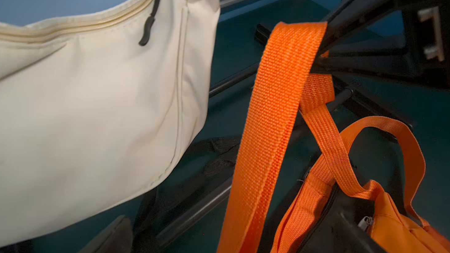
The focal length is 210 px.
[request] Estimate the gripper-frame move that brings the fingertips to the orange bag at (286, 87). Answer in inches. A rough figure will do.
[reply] You'd move 1 in right, 2 in up and 1 in forward.
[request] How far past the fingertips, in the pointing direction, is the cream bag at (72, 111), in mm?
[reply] Approximately 81 mm.
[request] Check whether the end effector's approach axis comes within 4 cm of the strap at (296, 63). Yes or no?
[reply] no
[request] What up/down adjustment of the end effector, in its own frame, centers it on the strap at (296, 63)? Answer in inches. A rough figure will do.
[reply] The TCP, moving up or down in the gripper's frame to center on the strap at (296, 63), needs to go 2 in up.
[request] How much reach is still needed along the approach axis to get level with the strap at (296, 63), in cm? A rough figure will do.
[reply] About 3 cm, forward only.
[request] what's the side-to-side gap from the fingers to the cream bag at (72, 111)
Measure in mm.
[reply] Maybe 125 mm left.
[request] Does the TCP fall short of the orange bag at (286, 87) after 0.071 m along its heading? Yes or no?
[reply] no
